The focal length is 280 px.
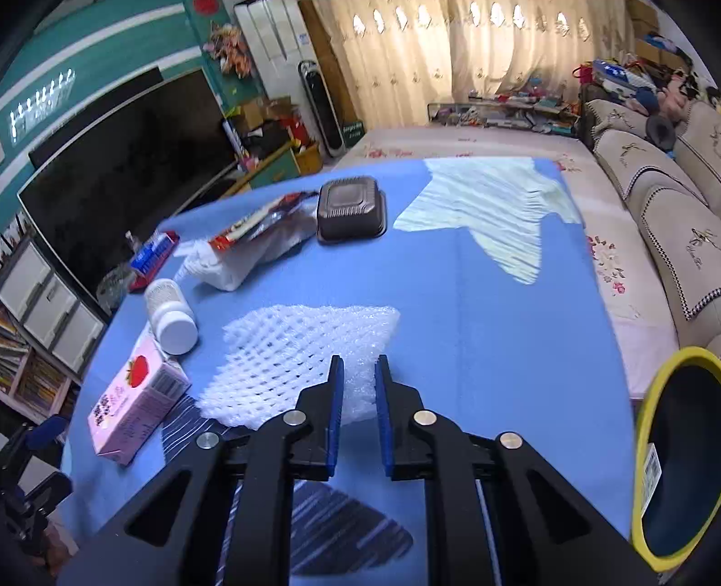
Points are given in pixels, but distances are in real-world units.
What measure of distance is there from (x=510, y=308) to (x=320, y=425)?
16.0cm

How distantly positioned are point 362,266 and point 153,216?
1.695 meters

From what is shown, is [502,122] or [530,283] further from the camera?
[502,122]

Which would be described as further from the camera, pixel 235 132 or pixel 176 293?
pixel 235 132

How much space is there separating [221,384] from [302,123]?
2366 mm

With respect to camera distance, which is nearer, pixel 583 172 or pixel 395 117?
pixel 583 172

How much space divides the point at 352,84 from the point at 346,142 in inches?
26.21

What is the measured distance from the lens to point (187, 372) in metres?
0.213

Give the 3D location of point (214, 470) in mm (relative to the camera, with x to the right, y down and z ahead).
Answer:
(-37, 46, 54)

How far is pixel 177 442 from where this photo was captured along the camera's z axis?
0.545 feet

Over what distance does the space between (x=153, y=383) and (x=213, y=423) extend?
0.061 meters

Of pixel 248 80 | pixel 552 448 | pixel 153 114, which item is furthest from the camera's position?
pixel 248 80

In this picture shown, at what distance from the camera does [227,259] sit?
26.1 cm

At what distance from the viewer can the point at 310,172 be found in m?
2.092

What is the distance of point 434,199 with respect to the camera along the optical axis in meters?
0.267

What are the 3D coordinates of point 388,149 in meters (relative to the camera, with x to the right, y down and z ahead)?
(0.195, -0.989, 1.748)

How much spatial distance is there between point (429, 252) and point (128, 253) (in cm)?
165.4

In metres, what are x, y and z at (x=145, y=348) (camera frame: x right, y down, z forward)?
(-0.189, 0.049, 0.189)

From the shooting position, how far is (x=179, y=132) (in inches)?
51.06

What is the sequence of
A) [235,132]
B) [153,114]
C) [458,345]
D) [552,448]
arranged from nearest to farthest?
[552,448]
[458,345]
[153,114]
[235,132]

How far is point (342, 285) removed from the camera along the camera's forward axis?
23.3cm

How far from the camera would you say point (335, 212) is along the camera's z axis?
252 millimetres

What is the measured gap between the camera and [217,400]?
0.532 feet
